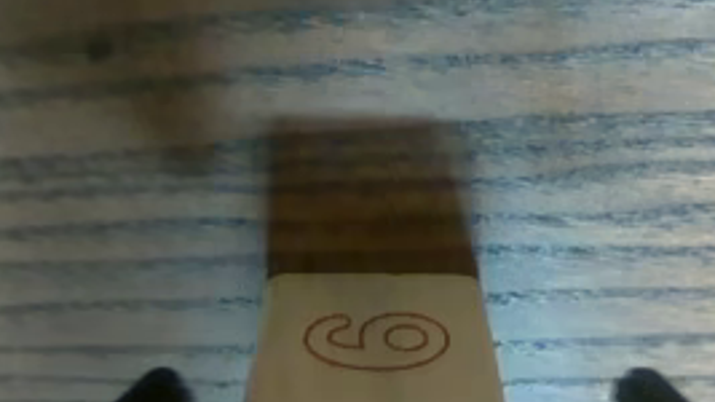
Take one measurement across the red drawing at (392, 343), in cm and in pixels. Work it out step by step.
True span ~ 1.7 cm
Endpoints: (306, 343), (448, 343)
Apparent span = 448 - 306 = 142 px
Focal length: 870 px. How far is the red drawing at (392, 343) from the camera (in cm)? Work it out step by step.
Depth = focal length * true span / apparent span = 870 * 1.7 / 142 = 10.4 cm
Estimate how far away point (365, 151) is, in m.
0.114
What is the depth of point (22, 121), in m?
0.112
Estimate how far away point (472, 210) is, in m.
0.117
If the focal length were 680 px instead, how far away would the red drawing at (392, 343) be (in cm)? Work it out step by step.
Depth = focal length * true span / apparent span = 680 * 1.7 / 142 = 8.1 cm
